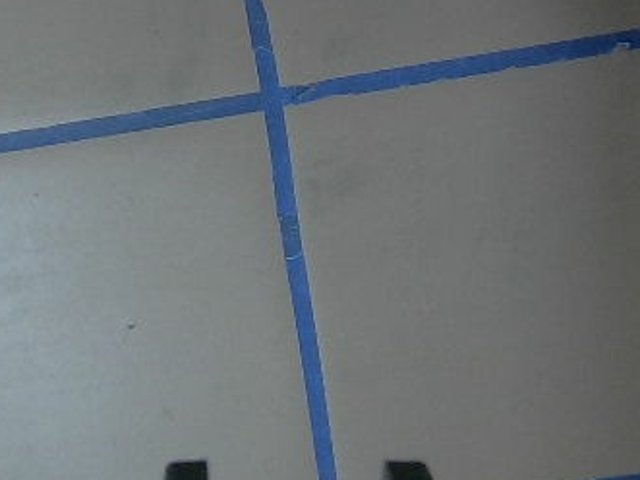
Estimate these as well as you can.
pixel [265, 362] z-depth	48.9 centimetres.
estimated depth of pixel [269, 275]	47.7 centimetres.
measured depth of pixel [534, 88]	46.1 centimetres.
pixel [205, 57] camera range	44.7 centimetres.
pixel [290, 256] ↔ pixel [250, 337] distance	5.0 centimetres.
